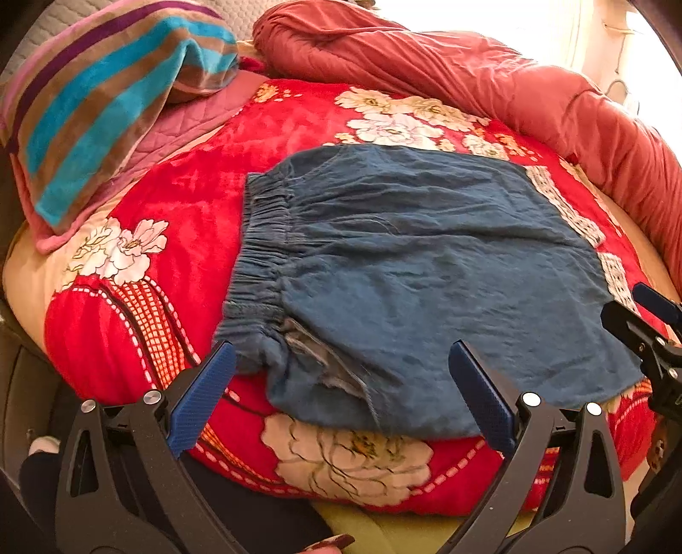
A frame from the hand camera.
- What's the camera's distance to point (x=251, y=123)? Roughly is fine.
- 38 centimeters
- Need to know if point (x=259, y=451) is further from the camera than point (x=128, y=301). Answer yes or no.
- no
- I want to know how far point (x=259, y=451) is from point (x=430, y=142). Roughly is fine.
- 45 centimeters
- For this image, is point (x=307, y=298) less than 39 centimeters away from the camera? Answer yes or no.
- yes
